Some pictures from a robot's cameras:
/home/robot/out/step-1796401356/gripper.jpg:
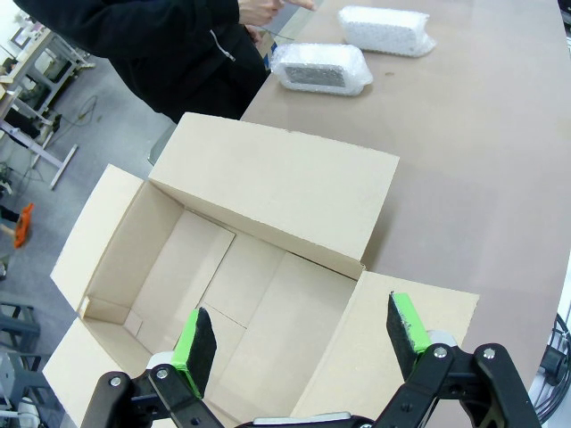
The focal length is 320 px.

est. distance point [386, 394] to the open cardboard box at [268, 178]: 26.6 cm
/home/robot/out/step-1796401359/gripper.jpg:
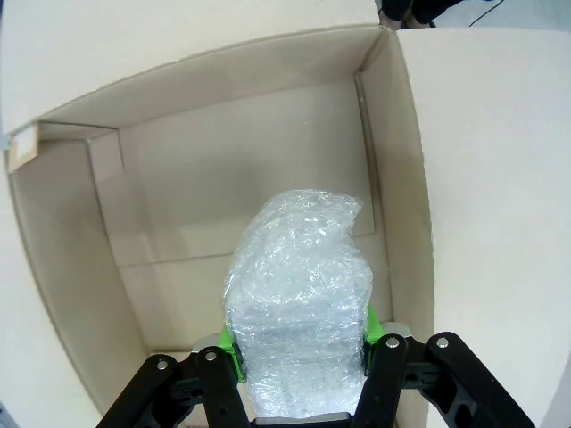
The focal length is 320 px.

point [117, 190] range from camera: 26.6 cm
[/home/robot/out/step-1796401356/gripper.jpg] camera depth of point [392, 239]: 41.2 cm
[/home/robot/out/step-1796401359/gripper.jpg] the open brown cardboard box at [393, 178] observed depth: 20.1 cm
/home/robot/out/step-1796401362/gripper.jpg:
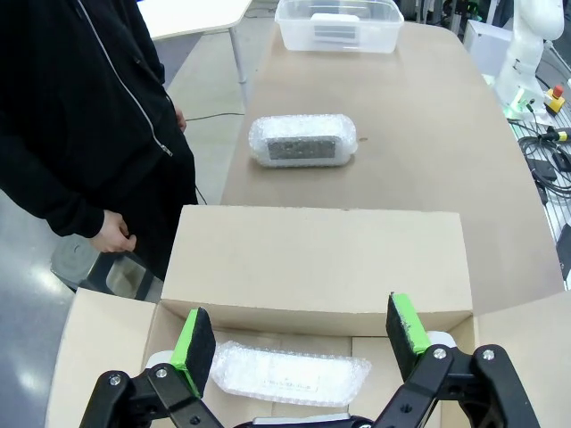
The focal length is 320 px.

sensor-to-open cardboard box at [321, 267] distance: 33.8 cm
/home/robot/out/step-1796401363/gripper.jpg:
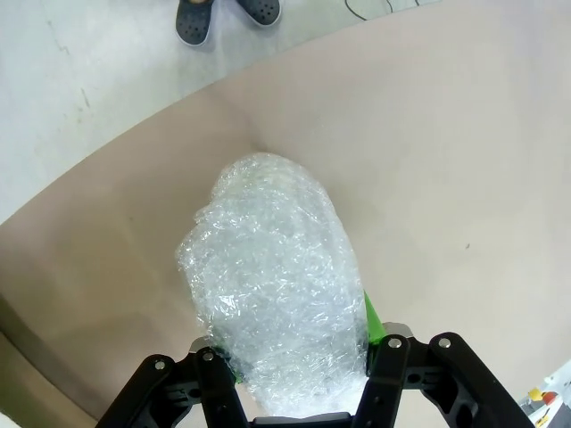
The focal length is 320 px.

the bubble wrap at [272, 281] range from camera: 9.2 cm
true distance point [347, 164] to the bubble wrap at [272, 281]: 11.8 cm
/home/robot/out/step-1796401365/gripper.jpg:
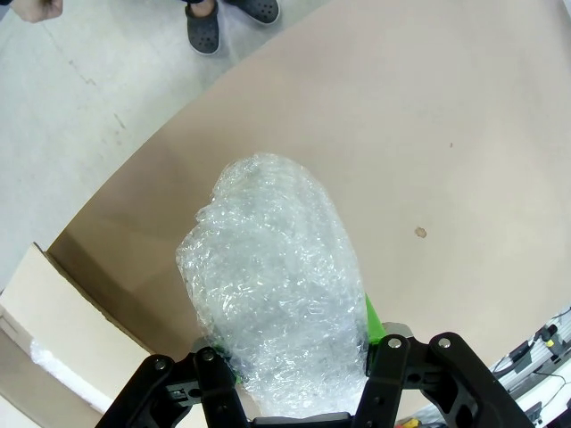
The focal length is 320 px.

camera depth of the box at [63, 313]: 21.7 cm
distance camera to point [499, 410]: 6.4 cm
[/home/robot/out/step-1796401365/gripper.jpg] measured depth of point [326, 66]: 25.7 cm
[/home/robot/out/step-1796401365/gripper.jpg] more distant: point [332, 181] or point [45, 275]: Point [332, 181]
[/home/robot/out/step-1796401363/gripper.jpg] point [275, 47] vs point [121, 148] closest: Point [121, 148]
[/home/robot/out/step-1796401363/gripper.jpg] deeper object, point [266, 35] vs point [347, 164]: Point [266, 35]
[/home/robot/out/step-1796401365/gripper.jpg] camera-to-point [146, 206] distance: 30.2 cm
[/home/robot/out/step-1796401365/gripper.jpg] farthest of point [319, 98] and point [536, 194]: Point [536, 194]
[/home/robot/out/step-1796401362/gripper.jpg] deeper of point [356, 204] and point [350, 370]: Point [356, 204]
